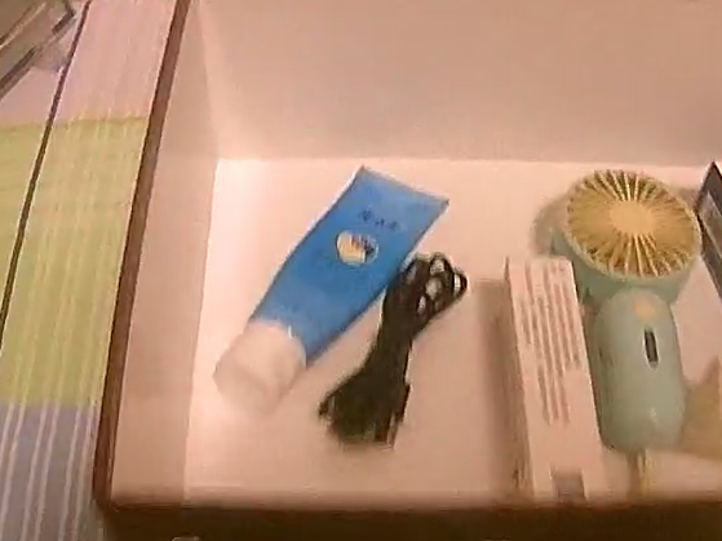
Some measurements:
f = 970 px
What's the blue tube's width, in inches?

1.5 inches

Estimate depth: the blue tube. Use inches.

16.0 inches

